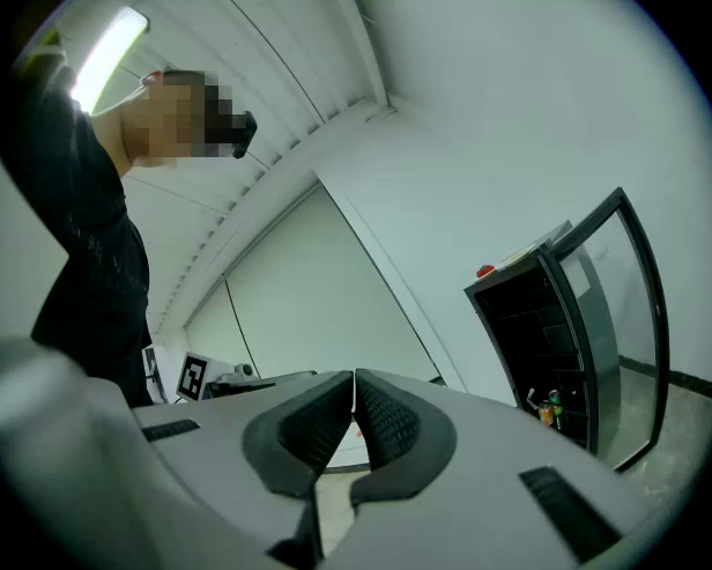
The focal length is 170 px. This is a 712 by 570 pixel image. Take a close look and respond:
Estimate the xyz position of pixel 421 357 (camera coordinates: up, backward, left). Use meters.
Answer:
(-0.518, -1.146, -0.463)

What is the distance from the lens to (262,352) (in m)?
1.646

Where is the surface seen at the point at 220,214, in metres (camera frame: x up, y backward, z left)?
(0.824, -1.667, 1.586)

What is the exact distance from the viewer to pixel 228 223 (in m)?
1.706

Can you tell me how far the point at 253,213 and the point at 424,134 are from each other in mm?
1803

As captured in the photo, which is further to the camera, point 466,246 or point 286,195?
point 286,195

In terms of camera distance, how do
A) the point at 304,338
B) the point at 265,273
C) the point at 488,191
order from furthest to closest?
the point at 265,273 → the point at 304,338 → the point at 488,191

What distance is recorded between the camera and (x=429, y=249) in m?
1.095

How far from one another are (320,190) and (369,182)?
59.3 cm

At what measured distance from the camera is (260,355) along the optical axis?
5.425 feet

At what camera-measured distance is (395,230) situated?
1189mm

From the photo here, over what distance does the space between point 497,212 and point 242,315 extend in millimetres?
2574

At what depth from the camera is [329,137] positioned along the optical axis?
1427mm

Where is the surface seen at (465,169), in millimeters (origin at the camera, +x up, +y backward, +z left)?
(862, -1034, -809)

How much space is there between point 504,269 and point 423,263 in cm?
65.4

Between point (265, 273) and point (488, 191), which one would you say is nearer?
point (488, 191)

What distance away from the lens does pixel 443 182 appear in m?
1.093

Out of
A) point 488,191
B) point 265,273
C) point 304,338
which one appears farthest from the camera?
point 265,273

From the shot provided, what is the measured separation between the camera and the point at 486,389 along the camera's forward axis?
867mm

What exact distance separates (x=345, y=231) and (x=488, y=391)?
63.32 inches

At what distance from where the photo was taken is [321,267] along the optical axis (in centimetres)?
151.1

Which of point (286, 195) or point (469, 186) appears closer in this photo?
point (469, 186)

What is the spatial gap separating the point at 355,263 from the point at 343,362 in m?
0.810
